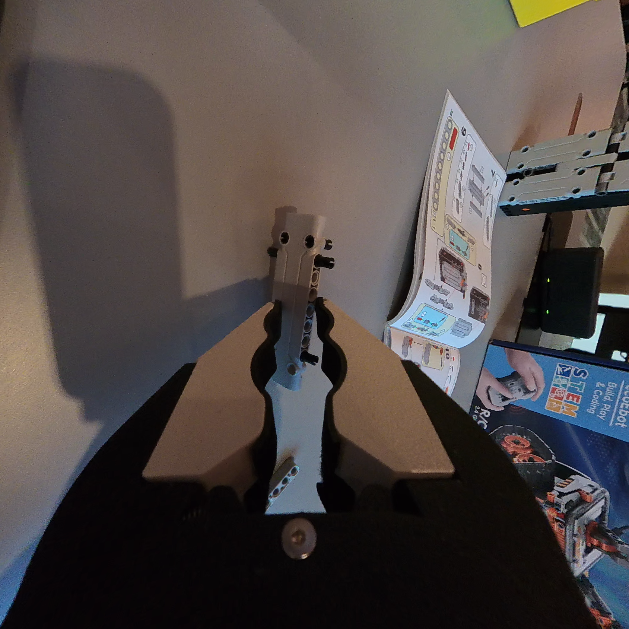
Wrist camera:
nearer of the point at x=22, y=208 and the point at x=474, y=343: the point at x=22, y=208
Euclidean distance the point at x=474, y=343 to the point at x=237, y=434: 33 cm
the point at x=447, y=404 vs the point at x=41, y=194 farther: the point at x=41, y=194
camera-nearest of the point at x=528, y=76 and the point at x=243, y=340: the point at x=243, y=340
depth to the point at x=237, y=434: 7 cm
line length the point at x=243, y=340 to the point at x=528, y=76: 40 cm
